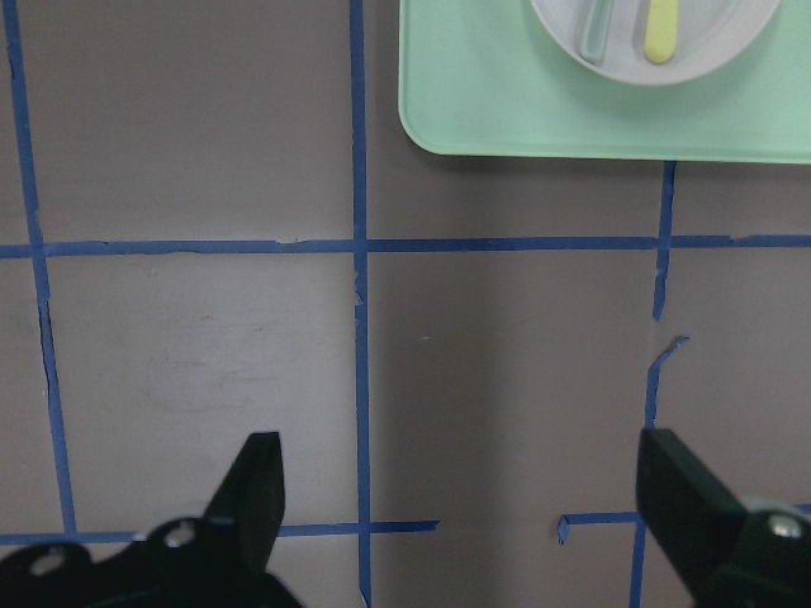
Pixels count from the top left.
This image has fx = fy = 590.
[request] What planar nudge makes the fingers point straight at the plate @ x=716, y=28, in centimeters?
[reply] right: 19.7 cm, up: 17.6 cm
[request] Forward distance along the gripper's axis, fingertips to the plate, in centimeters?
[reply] approx. 31.2 cm
